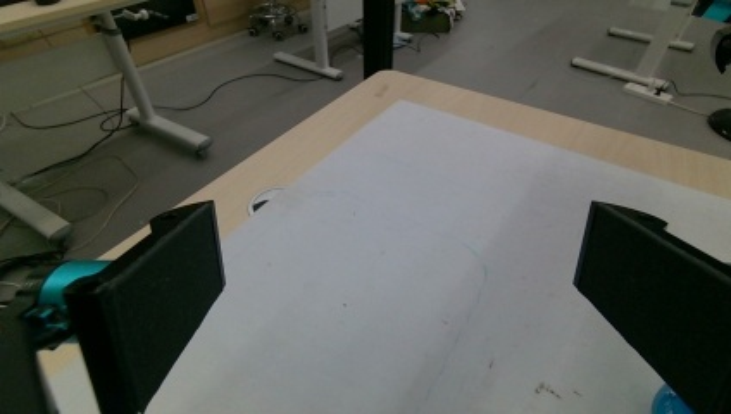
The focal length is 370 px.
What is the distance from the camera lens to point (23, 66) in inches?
46.78

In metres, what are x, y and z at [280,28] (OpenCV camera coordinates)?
(-0.552, -1.171, 2.454)

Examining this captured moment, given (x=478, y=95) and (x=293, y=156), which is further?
(x=478, y=95)

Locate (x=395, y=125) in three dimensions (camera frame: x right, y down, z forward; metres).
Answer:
(0.039, -0.098, 0.452)

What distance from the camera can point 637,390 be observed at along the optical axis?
22.5cm

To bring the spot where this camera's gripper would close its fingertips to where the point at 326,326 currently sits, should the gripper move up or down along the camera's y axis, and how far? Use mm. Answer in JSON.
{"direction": "down", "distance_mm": 76}

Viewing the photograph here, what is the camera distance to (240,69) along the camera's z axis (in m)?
2.148

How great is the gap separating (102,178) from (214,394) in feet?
5.072

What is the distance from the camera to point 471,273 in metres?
0.289

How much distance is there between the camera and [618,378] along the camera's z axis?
23.0 cm

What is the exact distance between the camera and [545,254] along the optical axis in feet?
0.994

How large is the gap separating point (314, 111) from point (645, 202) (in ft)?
5.237

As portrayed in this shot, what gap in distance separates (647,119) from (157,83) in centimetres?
245.4

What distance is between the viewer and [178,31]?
7.092 feet

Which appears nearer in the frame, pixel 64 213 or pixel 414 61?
pixel 64 213

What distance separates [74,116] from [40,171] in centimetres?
44.4

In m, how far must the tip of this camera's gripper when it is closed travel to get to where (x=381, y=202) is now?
0.237

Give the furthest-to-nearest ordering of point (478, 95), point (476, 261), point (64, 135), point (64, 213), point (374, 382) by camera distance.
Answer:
1. point (64, 135)
2. point (64, 213)
3. point (478, 95)
4. point (476, 261)
5. point (374, 382)

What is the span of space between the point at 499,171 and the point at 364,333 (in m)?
0.226

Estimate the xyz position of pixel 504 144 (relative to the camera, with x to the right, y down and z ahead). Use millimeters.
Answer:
(158, -70, 420)

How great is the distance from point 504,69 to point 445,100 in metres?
1.791

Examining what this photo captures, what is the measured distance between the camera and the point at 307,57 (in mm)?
2211

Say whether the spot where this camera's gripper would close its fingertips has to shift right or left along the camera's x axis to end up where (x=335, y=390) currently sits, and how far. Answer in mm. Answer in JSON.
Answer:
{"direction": "left", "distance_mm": 28}

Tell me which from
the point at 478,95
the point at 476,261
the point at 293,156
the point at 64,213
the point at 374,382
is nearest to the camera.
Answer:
the point at 374,382

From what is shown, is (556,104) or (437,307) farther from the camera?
(556,104)

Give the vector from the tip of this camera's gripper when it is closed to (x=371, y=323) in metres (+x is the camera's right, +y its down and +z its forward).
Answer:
(-0.005, 0.075, 0.146)

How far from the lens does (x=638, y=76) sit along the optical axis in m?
1.920
